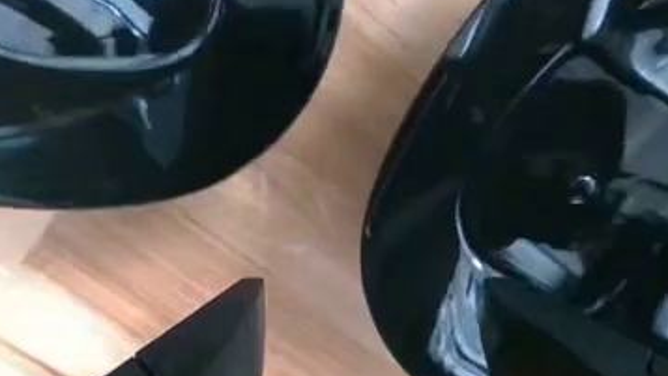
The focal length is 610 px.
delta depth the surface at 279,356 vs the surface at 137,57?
27 millimetres
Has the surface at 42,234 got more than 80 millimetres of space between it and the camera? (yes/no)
Yes
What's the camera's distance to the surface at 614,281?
112 millimetres
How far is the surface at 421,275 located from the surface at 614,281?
35 millimetres
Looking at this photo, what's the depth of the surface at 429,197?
111 millimetres
